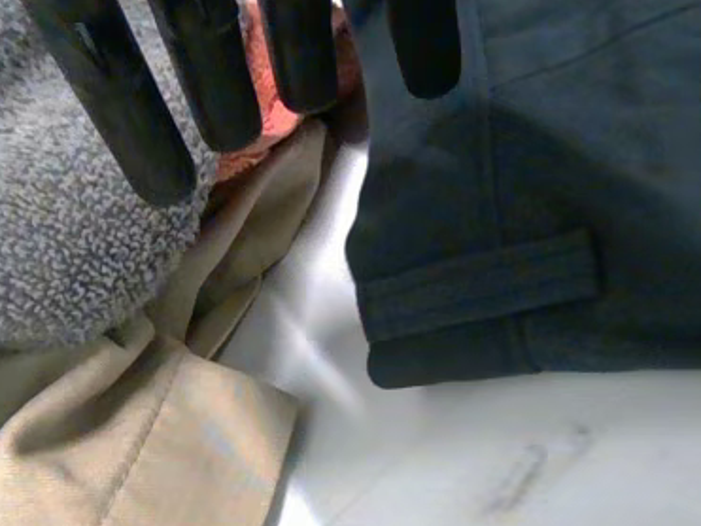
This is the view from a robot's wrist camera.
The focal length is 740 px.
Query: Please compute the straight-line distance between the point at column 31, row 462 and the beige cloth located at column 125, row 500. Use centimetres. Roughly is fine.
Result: 2 cm
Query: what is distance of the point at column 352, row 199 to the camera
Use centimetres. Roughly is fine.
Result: 27 cm
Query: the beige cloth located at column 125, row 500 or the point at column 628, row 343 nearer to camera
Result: the point at column 628, row 343
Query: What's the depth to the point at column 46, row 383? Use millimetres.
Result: 182 mm
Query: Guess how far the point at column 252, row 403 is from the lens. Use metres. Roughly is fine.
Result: 0.19 m
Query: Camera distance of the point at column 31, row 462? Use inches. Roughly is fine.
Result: 7 in
